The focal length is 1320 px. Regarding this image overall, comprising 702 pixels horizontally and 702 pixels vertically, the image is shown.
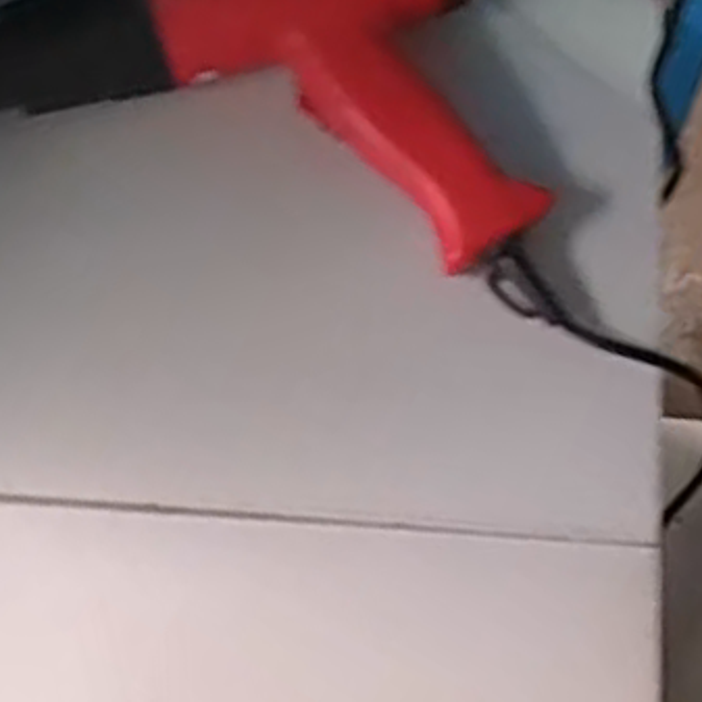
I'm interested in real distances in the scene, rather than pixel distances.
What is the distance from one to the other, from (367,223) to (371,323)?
4.8cm

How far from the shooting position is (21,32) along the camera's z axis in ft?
2.038

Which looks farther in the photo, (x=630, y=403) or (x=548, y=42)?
(x=548, y=42)

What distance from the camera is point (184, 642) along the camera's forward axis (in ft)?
1.883

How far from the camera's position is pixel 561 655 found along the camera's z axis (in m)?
0.568

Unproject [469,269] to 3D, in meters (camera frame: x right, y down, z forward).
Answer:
(0.055, -0.037, 0.607)

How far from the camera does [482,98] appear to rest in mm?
631

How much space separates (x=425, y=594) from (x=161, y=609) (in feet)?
0.378

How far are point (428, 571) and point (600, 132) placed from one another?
0.232 meters

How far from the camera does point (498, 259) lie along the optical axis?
1.966 ft

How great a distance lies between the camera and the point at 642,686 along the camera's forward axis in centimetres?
56.3

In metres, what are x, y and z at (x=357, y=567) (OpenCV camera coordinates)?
(0.003, 0.095, 0.581)

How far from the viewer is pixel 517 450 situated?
0.610 meters

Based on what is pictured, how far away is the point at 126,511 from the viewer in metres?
0.582

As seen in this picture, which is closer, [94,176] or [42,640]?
[42,640]

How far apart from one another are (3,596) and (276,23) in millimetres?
286

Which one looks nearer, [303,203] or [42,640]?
[42,640]

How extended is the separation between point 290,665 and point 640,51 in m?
0.344

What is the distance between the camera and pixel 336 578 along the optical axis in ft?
1.904

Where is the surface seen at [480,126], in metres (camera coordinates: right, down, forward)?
(0.061, -0.106, 0.622)

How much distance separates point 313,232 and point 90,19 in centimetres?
14.3
